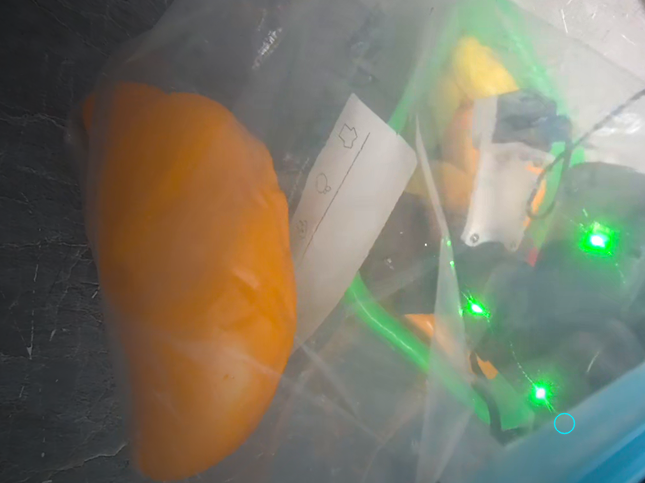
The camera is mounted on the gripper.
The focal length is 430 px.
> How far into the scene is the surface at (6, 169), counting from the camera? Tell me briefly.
28.9 cm or so.
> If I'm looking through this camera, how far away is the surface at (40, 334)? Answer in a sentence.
The depth is 28.1 cm.
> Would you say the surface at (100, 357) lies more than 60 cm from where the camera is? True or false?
false
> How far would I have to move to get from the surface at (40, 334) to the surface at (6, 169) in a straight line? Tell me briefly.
Best guess: 8.9 cm.
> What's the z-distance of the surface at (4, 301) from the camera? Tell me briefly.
27.7 cm.
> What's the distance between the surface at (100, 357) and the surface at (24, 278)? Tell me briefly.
Around 5.7 cm.
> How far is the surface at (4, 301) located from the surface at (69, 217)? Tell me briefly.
roughly 5.5 cm
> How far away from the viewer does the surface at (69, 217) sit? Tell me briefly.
29.9 cm from the camera.
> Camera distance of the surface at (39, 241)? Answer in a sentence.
The surface at (39, 241) sits about 29.0 cm away.
